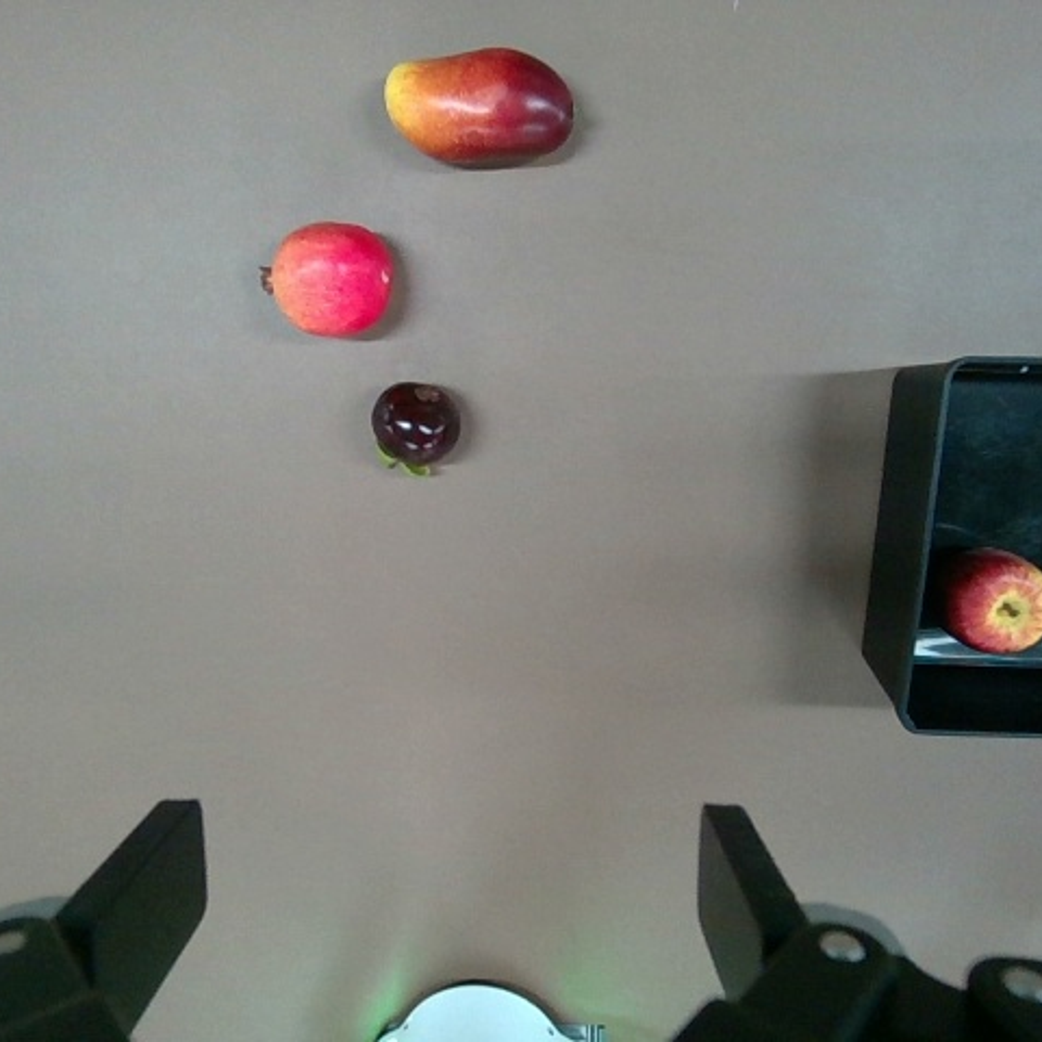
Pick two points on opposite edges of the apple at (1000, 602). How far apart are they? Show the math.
Physical size ≈ 6.9 cm
Opposite edges: (1000, 550), (1000, 652)
Apparent size = 652 − 550 = 102 px
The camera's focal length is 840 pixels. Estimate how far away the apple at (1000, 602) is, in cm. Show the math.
Depth = focal length × physical size / apparent size = 840 × 6.9 / 102 = 56.8 cm
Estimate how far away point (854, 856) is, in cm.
67.7
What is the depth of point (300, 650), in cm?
66.7
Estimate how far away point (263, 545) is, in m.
0.650
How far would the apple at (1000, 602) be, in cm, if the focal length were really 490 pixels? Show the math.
Depth = focal length × physical size / apparent size = 490 × 6.9 / 102 = 33.1 cm
